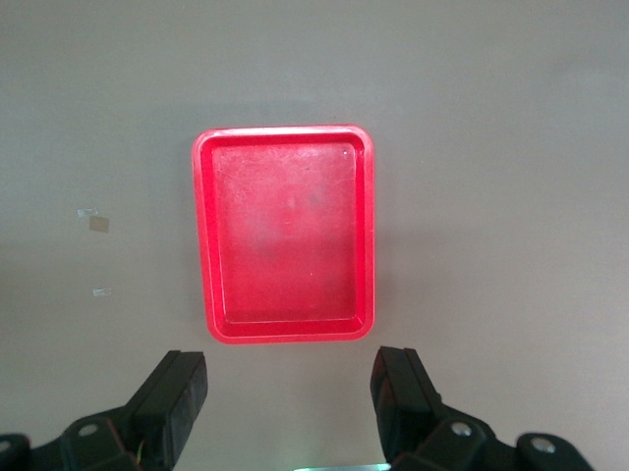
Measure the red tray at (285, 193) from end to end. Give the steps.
Real span ≈ 32.8 cm
Edge pixels: (281, 127), (288, 340)
Span in pixels = √((288 − 281)² + (340 − 127)²) = 213 px
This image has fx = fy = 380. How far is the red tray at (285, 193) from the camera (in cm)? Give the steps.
Distance from the camera = focal length × real span / span in pixels = 380 × 32.8 / 213 = 58.5 cm
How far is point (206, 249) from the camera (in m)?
0.580
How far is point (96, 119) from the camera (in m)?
0.567
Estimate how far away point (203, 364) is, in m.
0.211
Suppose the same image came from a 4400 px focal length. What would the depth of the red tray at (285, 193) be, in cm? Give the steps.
Distance from the camera = focal length × real span / span in pixels = 4400 × 32.8 / 213 = 677.6 cm
